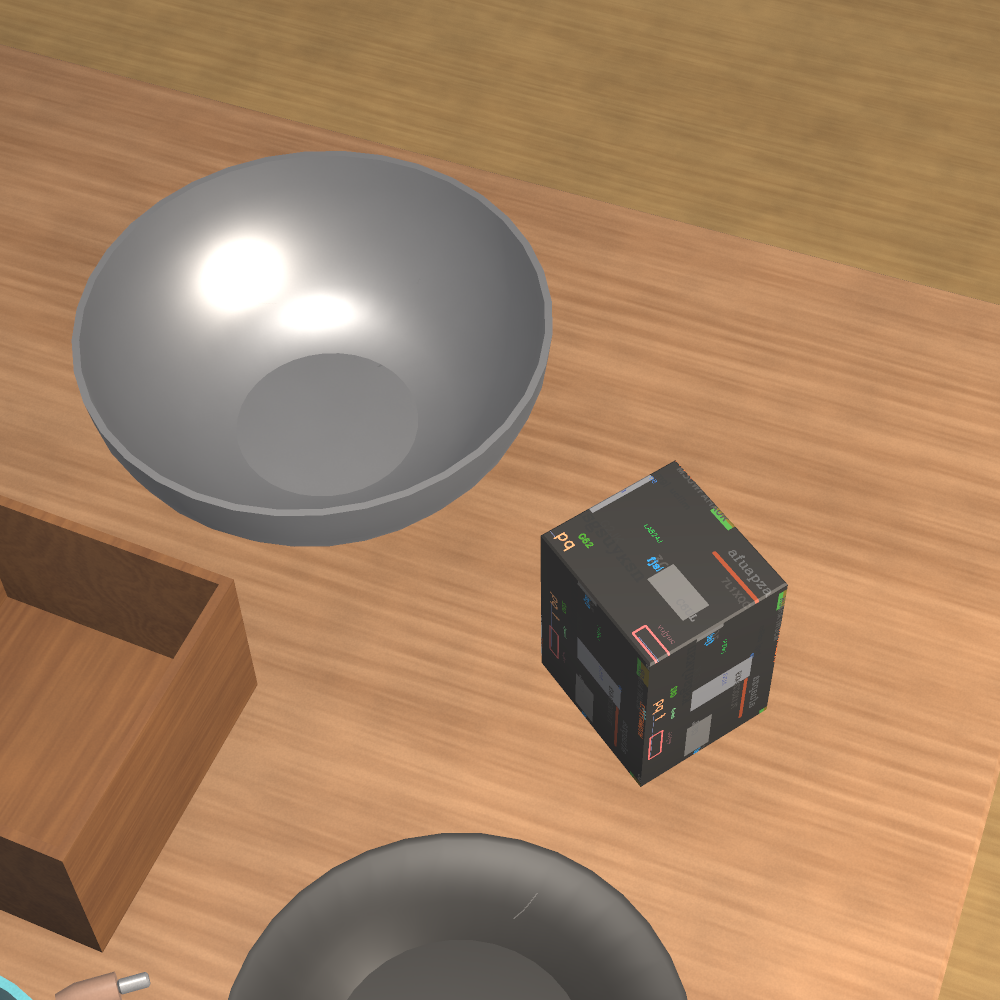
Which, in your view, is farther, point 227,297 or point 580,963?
point 227,297

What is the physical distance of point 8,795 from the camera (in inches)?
29.81

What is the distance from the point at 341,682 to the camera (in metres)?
0.787

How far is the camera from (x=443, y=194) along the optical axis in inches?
33.63

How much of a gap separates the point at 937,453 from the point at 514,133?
1104 mm

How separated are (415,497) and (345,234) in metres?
0.172

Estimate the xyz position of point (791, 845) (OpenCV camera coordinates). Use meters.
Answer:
(0.107, 0.127, 0.742)

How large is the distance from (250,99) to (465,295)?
1119mm

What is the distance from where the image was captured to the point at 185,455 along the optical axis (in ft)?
2.745

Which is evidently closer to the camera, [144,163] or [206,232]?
[206,232]

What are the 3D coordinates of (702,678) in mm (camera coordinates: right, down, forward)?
(72, 63, 719)

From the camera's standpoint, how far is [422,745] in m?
0.770

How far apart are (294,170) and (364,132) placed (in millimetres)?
1051

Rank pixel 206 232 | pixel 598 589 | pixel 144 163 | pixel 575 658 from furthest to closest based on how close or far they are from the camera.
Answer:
pixel 144 163, pixel 206 232, pixel 575 658, pixel 598 589

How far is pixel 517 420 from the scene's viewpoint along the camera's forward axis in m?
0.776

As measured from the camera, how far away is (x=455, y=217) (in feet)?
2.814

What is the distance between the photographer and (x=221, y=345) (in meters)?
0.873
